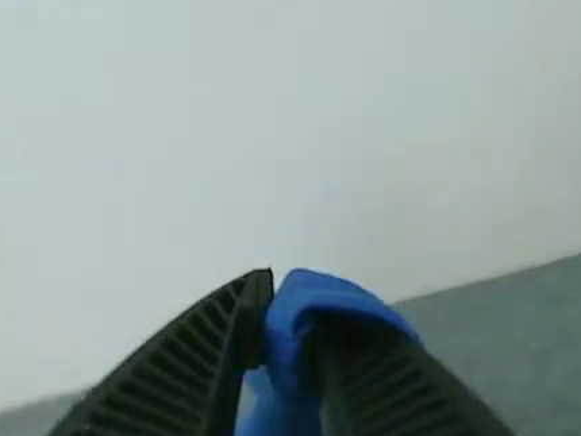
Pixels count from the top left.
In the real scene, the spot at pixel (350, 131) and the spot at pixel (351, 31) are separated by three inches, point to point.
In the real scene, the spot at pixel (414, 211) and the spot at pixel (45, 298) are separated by thirteen inches, point to point.
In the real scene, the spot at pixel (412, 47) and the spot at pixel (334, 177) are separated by five inches, point to point.
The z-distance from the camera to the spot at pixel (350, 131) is twenty-one inches.
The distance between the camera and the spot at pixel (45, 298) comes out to twenty-two inches.
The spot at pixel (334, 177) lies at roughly twenty-one inches from the camera.
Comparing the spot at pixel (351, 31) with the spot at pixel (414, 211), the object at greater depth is the spot at pixel (414, 211).
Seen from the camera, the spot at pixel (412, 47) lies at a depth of twenty inches.
